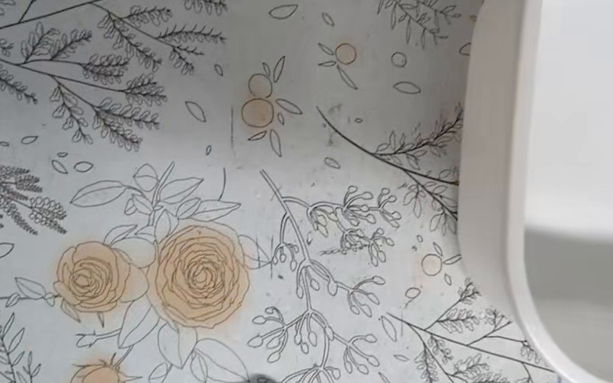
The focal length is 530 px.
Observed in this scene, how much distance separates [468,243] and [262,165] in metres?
0.085

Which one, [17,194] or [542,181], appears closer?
[17,194]

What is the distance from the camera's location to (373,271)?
0.222 m

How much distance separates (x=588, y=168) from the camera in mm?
234

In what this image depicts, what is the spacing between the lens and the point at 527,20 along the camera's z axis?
0.160m

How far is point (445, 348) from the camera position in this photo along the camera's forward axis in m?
0.230

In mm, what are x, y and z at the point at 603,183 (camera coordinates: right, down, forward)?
(129, -3, 235)

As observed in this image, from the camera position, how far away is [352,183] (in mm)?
219

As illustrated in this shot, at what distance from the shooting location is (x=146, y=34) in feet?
0.663

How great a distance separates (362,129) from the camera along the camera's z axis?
0.219 metres

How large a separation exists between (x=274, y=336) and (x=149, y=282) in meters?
0.055

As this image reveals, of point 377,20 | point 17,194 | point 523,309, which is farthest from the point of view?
point 377,20

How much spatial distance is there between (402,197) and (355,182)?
21 millimetres

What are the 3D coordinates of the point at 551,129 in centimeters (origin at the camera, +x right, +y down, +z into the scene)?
(10.4, -2.5, 23.0)

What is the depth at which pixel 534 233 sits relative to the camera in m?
0.231

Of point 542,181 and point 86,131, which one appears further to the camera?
point 542,181

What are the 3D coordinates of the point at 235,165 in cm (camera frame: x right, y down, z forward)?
(-2.9, -1.0, 21.0)

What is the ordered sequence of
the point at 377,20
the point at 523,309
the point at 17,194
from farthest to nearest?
1. the point at 377,20
2. the point at 17,194
3. the point at 523,309

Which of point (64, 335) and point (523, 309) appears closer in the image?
point (523, 309)

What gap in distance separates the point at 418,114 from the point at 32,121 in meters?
0.153

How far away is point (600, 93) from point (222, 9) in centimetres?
16.4

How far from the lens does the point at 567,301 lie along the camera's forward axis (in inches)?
9.28

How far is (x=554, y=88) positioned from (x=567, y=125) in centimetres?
1.6
